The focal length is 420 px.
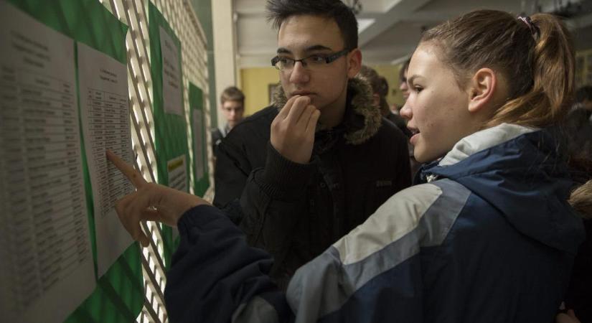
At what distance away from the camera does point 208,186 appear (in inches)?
80.4

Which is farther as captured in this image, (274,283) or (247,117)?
(247,117)

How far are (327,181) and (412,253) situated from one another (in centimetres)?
56

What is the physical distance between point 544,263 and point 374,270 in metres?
0.27

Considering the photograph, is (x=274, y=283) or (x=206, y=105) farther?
(x=206, y=105)

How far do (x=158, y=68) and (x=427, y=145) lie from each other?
651 millimetres

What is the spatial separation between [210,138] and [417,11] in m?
4.64

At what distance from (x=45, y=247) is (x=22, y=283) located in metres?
0.05

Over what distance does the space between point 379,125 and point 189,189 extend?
0.68m

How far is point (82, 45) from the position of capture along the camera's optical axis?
0.58m

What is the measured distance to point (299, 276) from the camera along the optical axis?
22.6 inches

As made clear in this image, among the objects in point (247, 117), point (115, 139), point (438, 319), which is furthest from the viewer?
point (247, 117)

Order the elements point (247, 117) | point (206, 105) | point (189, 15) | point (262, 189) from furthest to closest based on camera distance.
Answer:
1. point (206, 105)
2. point (189, 15)
3. point (247, 117)
4. point (262, 189)

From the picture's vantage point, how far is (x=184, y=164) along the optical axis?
4.40ft

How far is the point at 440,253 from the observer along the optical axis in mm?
566

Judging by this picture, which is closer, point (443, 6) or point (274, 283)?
point (274, 283)

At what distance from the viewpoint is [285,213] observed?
0.91 m

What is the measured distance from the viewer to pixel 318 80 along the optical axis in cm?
112

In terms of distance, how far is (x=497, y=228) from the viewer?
23.0 inches

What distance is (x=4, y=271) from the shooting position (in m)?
0.40

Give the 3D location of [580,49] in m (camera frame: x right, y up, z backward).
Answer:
(3.87, 1.53, -5.77)

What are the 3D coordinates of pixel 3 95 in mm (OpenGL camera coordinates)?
(-273, 61, -396)

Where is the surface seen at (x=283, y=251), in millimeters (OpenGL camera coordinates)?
(-28, -206, -972)
